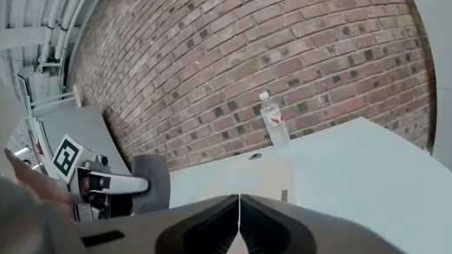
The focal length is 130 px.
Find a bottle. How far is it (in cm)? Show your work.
Position in the image: (270, 111)
Endpoints: (263, 92), (284, 147)
Size in pixels = √((284 − 263)² + (147 − 92)²) = 59 px
Actual size ≈ 22.4 cm
Depth = focal length × actual size ÷ size in pixels = 130 × 22.4 ÷ 59 = 49.4 cm
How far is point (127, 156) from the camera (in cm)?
96.3
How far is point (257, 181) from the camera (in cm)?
38.5
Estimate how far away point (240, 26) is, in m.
0.46
